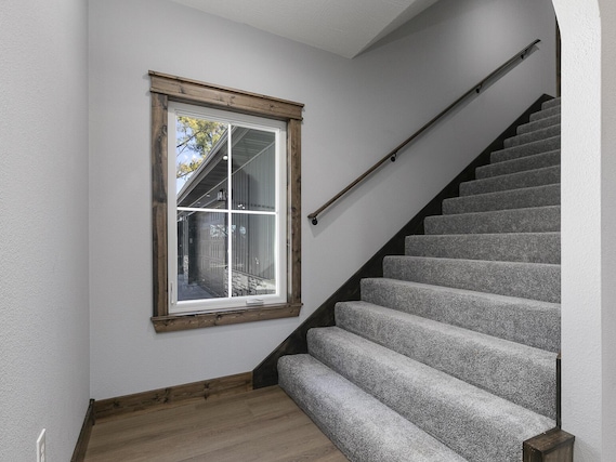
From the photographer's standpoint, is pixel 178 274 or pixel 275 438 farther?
pixel 178 274

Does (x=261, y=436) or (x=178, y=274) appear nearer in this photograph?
(x=261, y=436)

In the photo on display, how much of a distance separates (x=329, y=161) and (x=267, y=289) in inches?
42.0

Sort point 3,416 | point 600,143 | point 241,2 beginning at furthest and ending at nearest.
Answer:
point 241,2, point 600,143, point 3,416

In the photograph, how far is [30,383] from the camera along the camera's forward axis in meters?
0.95

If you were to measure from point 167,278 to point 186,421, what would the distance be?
0.81 metres

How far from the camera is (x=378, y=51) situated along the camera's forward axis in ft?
9.59

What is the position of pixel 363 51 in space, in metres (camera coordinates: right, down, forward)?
(0.45, -1.46, 2.85)

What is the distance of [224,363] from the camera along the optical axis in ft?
7.54

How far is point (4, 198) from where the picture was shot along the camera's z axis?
809 mm

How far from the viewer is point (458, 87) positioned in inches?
134

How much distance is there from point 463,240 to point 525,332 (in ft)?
3.35

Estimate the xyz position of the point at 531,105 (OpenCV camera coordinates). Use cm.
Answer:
(262, -148, 409)

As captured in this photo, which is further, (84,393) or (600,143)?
(84,393)

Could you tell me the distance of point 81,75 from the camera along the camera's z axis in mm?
1789

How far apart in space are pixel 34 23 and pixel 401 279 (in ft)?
8.08

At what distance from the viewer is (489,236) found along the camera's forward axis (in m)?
2.29

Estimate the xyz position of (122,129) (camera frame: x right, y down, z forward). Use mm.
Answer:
(-1064, -586, 2042)

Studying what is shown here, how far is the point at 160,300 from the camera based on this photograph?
6.92 feet

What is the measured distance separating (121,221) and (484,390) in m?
2.04

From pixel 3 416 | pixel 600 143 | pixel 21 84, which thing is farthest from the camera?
pixel 600 143

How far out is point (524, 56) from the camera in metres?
4.00

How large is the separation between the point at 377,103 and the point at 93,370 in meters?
2.72
